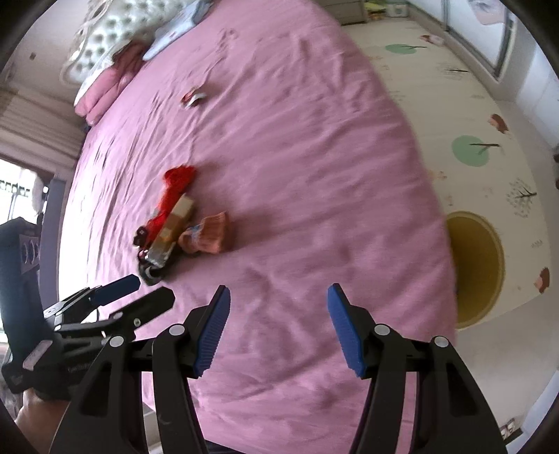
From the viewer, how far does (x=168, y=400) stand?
4.3 centimetres

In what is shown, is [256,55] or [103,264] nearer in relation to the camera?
[256,55]

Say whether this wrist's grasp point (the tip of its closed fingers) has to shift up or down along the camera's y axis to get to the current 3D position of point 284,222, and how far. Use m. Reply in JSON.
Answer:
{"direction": "up", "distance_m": 0.052}

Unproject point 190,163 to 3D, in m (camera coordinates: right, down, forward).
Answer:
(-0.172, -0.139, 0.380)

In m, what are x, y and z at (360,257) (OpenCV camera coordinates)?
(0.095, 0.027, 0.236)

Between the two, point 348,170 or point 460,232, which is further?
point 460,232

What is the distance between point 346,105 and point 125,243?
0.570 m

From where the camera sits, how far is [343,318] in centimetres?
9.4

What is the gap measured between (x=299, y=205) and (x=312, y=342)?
17.3 cm

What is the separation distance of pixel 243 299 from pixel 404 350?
24.1 centimetres

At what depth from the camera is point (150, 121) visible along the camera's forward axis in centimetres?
52.0

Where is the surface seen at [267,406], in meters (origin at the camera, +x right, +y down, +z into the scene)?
(-0.015, 0.242, 0.230)

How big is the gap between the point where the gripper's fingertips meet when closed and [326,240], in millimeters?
140

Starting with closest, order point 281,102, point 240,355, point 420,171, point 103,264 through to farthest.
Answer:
point 420,171 < point 240,355 < point 281,102 < point 103,264

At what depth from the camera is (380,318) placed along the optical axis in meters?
0.211

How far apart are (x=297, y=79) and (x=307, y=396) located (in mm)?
503

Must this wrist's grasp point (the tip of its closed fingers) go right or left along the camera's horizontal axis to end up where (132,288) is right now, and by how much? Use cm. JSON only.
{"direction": "left", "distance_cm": 15.7}

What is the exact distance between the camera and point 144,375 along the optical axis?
0.354 m

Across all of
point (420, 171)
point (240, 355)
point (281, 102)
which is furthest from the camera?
point (281, 102)

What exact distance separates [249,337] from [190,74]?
2.327 ft

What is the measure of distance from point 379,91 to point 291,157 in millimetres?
197

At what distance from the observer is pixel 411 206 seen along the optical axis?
225mm

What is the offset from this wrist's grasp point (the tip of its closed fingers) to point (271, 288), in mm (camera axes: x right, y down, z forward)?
(-10, 32, 139)

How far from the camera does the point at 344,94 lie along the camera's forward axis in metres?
0.281

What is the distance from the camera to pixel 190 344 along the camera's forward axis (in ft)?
0.242

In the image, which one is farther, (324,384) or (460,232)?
(460,232)

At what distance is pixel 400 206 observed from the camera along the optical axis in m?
0.229
